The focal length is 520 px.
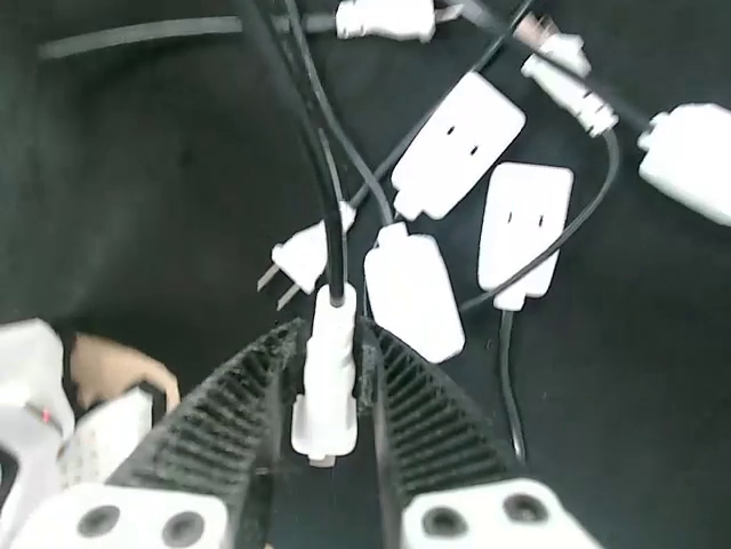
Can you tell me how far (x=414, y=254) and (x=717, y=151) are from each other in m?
0.12

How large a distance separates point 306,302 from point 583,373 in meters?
0.13

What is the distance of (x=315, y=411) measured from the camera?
0.414 ft

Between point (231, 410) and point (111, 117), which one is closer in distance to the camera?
point (231, 410)

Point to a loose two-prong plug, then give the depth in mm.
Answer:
(299,256), 226 mm

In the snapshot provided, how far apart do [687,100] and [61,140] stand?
26.9cm

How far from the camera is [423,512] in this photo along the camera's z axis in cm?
7.5

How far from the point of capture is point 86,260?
24.8 cm

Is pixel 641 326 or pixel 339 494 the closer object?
pixel 641 326

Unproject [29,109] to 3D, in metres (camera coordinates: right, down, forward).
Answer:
(-0.151, -0.072, 0.239)

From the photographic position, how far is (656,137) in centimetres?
19.8

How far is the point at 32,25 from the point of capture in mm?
232

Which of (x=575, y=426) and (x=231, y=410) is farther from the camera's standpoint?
(x=575, y=426)

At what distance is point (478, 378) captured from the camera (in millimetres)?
236

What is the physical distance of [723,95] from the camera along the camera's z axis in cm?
20.5

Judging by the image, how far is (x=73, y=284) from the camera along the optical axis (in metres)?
0.25

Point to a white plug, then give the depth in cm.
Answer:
(322, 389), 12.5 cm

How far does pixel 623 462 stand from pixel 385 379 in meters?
0.18

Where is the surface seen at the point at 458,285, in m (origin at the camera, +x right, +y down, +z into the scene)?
(0.044, 0.008, 0.230)
